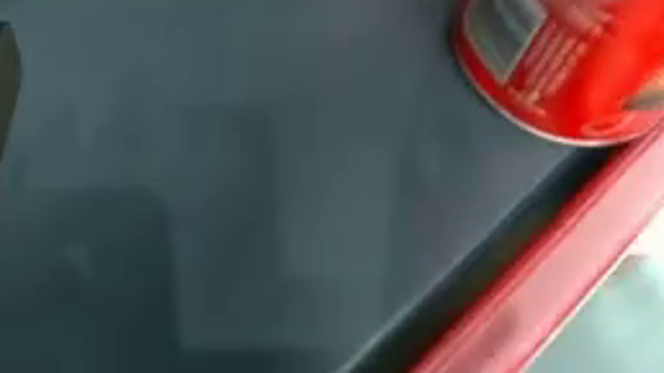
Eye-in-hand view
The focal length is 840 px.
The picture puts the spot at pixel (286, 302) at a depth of 0.209 m.
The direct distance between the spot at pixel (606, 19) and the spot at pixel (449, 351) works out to 0.089 m.
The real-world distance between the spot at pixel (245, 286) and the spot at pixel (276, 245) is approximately 0.013 m.
